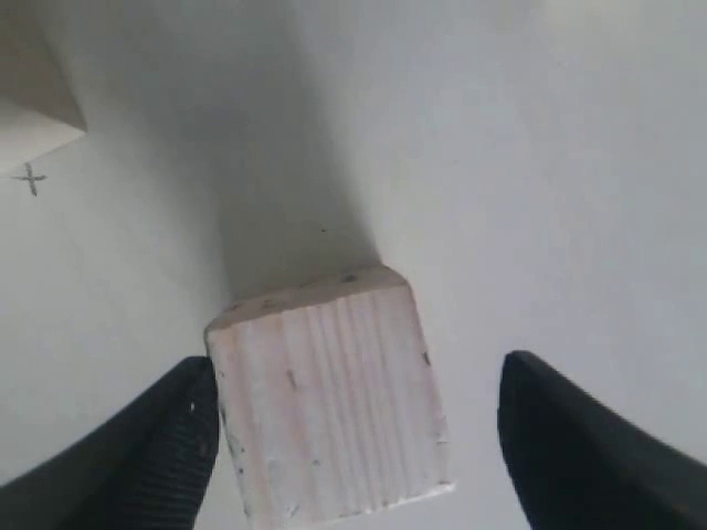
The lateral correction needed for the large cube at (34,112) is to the left.
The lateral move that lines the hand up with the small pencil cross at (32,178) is 0.096 m to the left.
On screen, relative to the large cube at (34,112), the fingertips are lower.
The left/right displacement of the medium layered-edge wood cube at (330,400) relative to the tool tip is 0.006 m to the left.
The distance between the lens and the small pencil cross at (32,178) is 0.163 m.
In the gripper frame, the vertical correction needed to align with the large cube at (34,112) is 0.057 m up.
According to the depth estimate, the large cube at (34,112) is 0.131 m from the camera.
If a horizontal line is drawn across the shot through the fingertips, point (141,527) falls below it.
